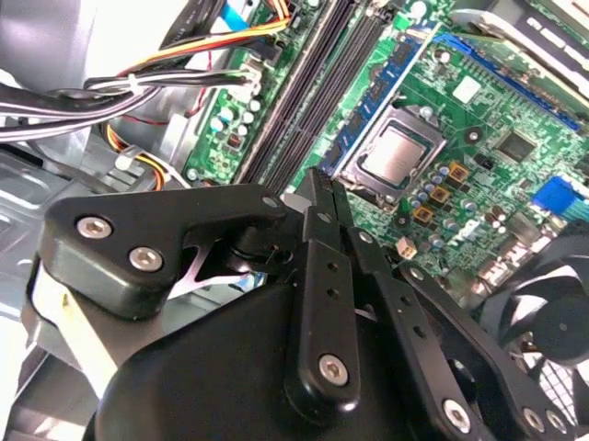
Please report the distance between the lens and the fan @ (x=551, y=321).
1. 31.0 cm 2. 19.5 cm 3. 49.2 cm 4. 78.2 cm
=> 2
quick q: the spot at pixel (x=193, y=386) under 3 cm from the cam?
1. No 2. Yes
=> 1
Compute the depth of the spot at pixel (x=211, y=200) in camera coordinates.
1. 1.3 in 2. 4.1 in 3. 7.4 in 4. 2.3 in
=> 2
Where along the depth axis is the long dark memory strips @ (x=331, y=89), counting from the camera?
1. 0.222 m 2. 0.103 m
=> 1
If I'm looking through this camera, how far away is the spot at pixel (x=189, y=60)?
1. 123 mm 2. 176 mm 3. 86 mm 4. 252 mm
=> 2
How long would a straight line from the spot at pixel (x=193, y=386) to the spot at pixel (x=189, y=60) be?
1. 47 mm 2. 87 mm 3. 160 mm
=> 3
